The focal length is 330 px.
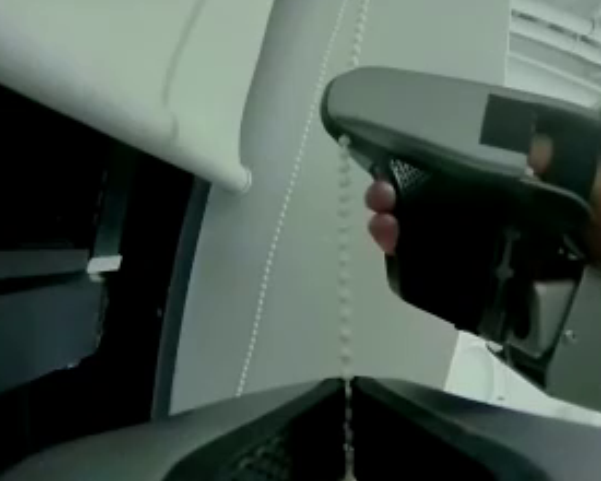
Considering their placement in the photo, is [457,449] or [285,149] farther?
[285,149]

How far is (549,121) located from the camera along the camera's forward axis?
0.09 m

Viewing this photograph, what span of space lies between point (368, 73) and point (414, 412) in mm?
111

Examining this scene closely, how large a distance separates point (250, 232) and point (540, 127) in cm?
21.9

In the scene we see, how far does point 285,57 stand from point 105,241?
0.676ft

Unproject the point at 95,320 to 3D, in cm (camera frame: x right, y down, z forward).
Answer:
(-15.5, 6.0, 23.1)

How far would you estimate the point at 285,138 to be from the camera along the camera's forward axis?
0.27 meters

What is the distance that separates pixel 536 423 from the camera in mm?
60

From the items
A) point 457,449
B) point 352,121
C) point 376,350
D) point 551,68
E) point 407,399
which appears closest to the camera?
point 457,449

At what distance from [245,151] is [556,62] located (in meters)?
2.34

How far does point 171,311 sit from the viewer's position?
0.26 metres

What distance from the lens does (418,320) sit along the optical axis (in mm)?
245

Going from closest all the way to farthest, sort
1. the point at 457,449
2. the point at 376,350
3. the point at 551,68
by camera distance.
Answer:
1. the point at 457,449
2. the point at 376,350
3. the point at 551,68

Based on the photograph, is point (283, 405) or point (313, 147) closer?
point (283, 405)

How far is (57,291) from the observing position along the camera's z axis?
189 millimetres

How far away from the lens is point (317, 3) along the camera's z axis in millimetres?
263

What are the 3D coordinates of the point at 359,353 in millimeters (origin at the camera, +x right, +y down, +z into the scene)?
(46, 91, 255)

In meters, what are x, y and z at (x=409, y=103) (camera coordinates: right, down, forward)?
(0.037, -0.048, 0.104)

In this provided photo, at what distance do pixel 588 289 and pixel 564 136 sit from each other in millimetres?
58

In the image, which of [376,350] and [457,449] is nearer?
[457,449]

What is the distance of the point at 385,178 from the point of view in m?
0.14

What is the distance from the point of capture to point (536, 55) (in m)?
1.56
